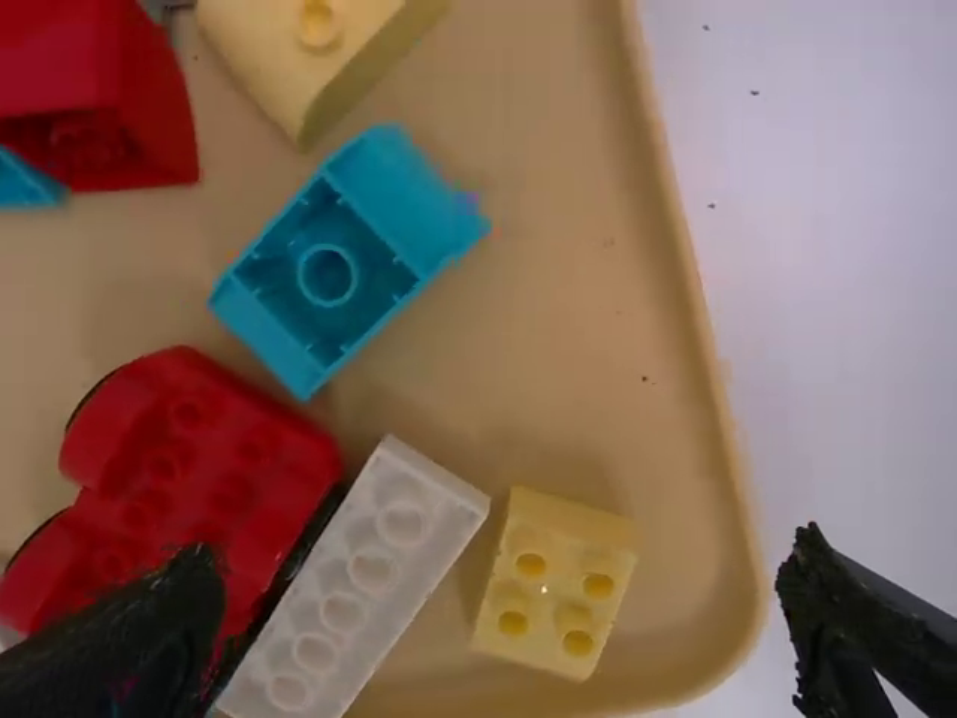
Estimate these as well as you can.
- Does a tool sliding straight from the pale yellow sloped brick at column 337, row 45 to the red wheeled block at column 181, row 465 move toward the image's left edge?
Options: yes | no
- yes
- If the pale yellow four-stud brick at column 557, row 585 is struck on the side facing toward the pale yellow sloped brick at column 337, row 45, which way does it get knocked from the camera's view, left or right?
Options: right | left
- right
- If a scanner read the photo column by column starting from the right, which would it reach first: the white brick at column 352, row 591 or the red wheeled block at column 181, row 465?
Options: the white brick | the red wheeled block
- the white brick
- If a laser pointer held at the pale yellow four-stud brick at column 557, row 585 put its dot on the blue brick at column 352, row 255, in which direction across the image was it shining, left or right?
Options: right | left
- left
